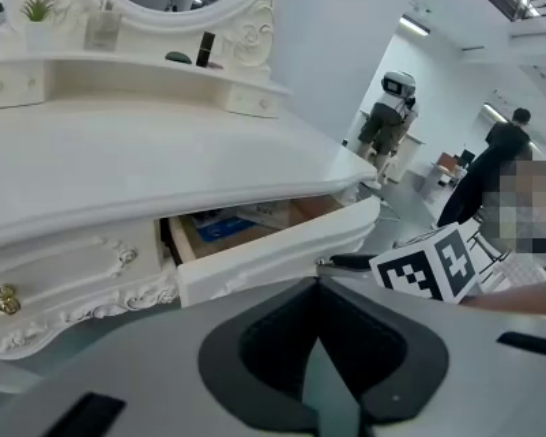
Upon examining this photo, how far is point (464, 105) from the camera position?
2217mm

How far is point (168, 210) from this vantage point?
21.8cm

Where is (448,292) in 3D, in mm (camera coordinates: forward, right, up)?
(133, 140, -70)

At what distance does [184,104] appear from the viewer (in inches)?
16.72

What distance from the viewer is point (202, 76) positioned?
1.227 feet

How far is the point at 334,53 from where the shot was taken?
60.5 centimetres

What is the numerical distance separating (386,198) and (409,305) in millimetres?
2546

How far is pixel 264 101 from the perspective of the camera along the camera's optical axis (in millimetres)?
471

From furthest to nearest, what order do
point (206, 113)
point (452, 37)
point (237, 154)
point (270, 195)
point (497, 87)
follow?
point (497, 87)
point (452, 37)
point (206, 113)
point (237, 154)
point (270, 195)

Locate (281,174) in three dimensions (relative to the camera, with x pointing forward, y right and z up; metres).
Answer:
(0.314, 0.011, 0.067)

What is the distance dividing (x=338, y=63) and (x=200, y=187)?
762mm

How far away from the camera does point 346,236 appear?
1.074 ft

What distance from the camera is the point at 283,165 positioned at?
341mm

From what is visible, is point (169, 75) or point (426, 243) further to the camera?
point (169, 75)

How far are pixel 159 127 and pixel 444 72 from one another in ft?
13.156

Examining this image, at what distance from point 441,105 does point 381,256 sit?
3.930 metres

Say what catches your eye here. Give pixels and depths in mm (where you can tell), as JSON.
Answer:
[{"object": "open drawer", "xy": [277, 248], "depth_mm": 247}, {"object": "brass knob", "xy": [8, 301]}]

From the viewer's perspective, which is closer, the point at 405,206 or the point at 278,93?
the point at 278,93
